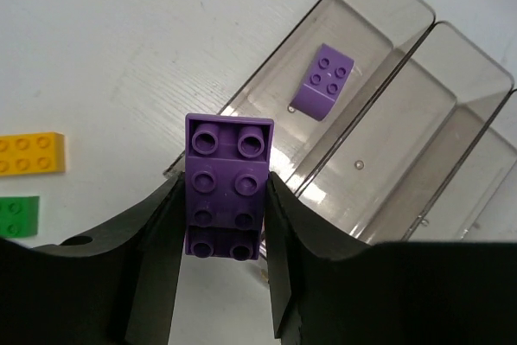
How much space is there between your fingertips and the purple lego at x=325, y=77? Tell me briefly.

Distance is 0.173 metres.

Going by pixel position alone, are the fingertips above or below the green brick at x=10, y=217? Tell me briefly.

In the picture, the fingertips are above the green brick at x=10, y=217.

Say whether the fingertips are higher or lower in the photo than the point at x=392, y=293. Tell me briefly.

The fingertips are higher in the photo.

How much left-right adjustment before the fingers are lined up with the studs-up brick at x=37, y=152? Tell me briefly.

About 0.154 metres left.

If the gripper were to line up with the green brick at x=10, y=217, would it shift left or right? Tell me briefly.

Left.

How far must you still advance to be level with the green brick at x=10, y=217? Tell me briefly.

0.036 metres in the pointing direction.

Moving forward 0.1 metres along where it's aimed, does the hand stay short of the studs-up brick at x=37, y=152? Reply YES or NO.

NO

